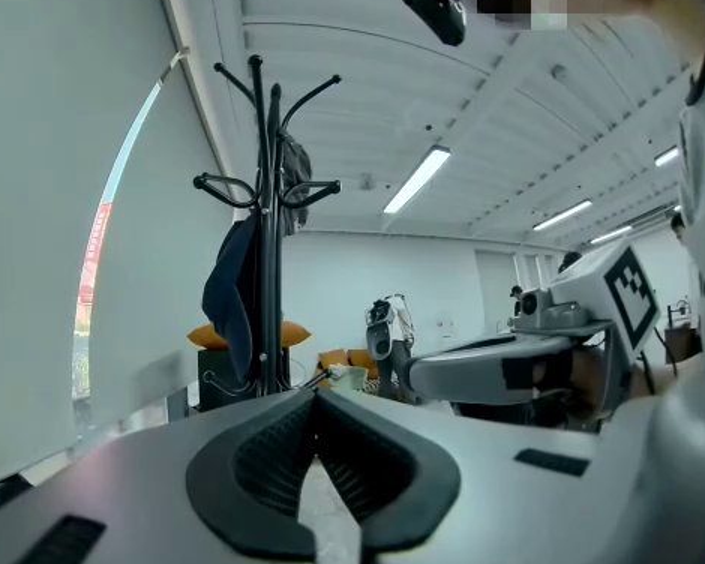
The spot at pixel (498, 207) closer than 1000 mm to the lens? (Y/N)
N
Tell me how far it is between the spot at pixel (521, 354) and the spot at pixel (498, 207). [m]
About 4.214 m, straight-line.
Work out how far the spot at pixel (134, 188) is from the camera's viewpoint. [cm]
I'd estimate 58.8 cm.
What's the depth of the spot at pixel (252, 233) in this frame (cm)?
Looks like 34.3 cm.
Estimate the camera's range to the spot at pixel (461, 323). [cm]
Approximately 368.2 cm.
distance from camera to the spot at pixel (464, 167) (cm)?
Maybe 241.3 cm.
